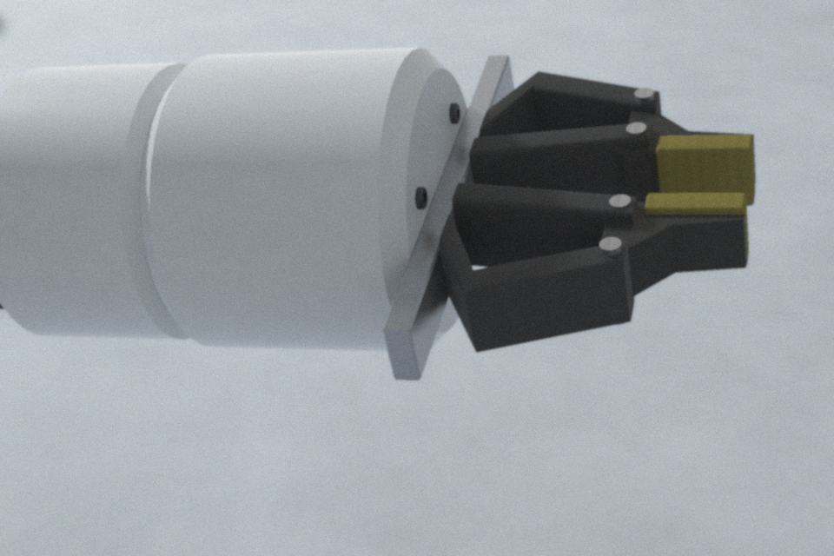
Q1. how far away is point column 122, row 314 from the camera in this shot
Tell me briefly.
A1. Maybe 34.8cm.

Q2. how far away is point column 89, row 298 from the camera in this shot
Tell me briefly.
A2. Maybe 34.5cm.

Q3. how far away is point column 59, row 62 from the camera in this shot
Tell me briefly.
A3. Maybe 78.9cm.

